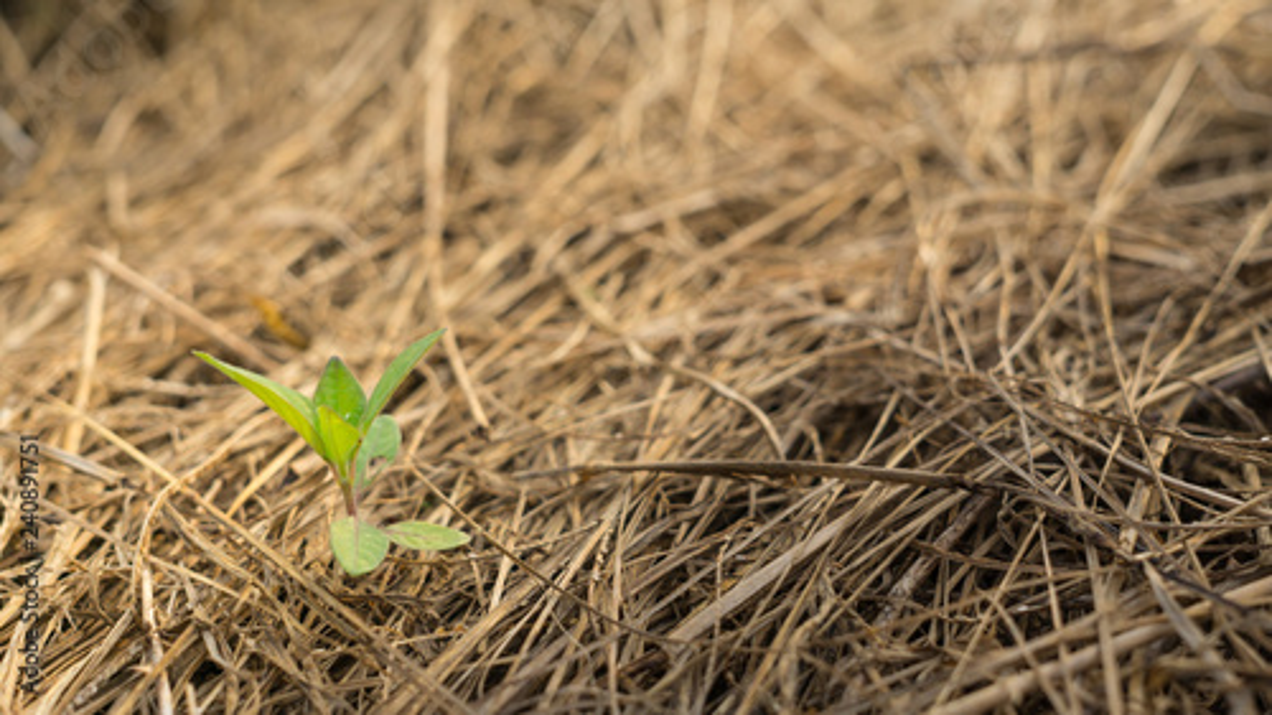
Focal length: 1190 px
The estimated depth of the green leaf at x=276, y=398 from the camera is 0.26 m.
